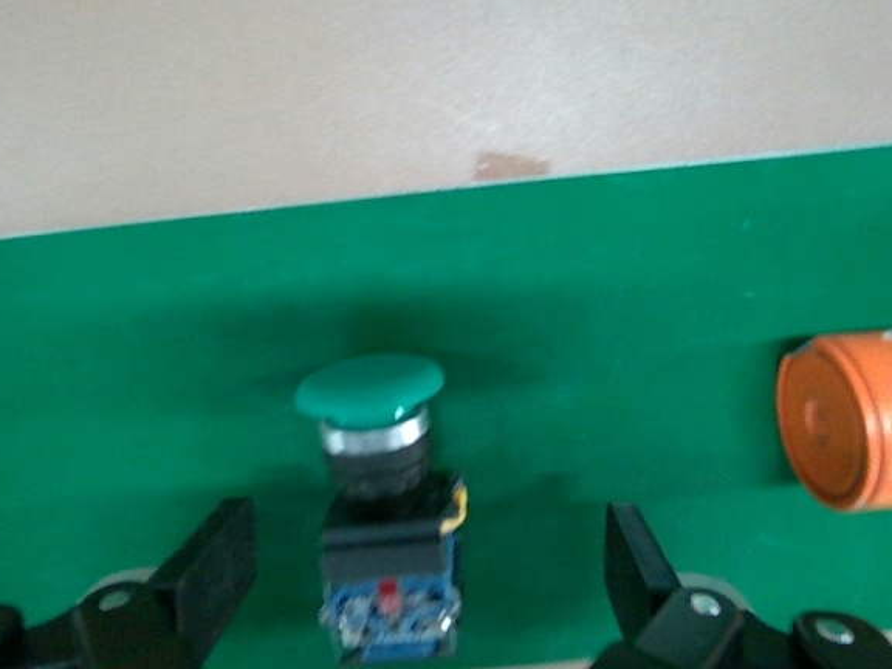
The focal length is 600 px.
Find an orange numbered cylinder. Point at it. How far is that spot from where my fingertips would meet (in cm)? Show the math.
Where the fingertips would meet: pixel (435, 518), depth ≈ 16.4 cm
Orange numbered cylinder: pixel (871, 404), depth ≈ 13.9 cm
Forward = object depth - fingertip depth = 13.9 - 16.4 = -2.5 cm
Right of the fingertips ≈ 10.3 cm
Down from the fingertips ≈ -3.5 cm
Total distance = √(forward² + right² + down²) = √((-2.5)² + 10.3² + (-3.5)²) = 11.2 cm
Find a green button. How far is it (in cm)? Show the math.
Location: (363, 394)
Edges: (296, 409), (443, 375)
Span in the image = √((443 - 296)² + (409 - 375)²) = 151 px
Actual span ≈ 3.8 cm
Distance = focal length · actual span / span in the image = 600 · 3.8 / 151 = 15.1 cm
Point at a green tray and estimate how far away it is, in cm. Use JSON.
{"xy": [610, 319], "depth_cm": 16.9}
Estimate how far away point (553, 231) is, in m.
0.17
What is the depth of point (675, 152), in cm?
23.3
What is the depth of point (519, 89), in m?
0.23
